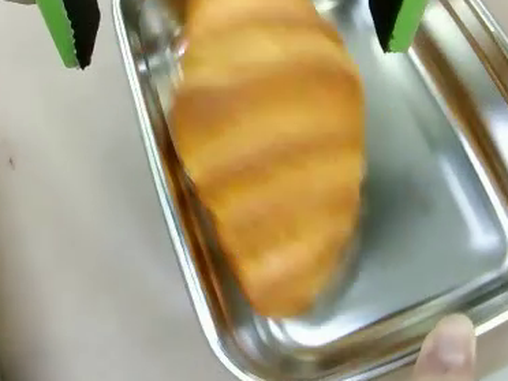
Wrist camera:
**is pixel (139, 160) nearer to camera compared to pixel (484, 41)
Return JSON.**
{"value": false}

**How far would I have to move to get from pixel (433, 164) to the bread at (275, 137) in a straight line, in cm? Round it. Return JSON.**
{"value_cm": 8}

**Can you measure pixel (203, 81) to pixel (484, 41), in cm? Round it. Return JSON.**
{"value_cm": 11}

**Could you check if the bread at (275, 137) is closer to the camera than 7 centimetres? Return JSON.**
{"value": false}

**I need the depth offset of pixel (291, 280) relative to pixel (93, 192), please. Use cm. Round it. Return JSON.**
{"value_cm": -7}

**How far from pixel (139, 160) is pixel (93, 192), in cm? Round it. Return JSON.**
{"value_cm": 3}

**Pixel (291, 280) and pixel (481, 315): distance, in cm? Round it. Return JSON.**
{"value_cm": 6}

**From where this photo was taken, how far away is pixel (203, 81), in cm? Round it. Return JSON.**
{"value_cm": 16}

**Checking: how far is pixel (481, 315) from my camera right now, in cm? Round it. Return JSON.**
{"value_cm": 13}

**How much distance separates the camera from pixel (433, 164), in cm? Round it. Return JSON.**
{"value_cm": 19}

